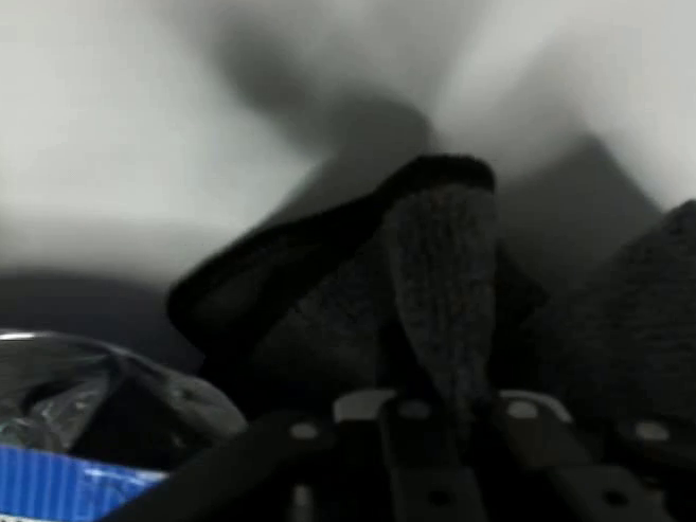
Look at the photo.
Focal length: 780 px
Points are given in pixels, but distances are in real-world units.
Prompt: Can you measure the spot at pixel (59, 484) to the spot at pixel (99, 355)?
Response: They're about 3.0 cm apart.

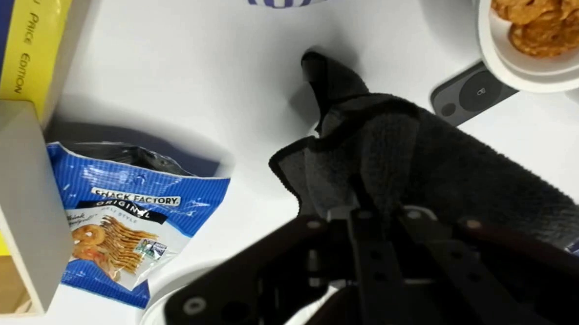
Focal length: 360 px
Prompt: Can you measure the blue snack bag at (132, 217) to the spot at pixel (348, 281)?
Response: They're about 22.9 cm apart.

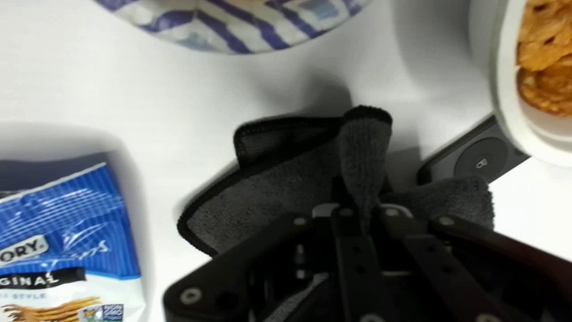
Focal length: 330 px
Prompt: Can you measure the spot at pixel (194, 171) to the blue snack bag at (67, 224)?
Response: They're about 6.7 cm apart.

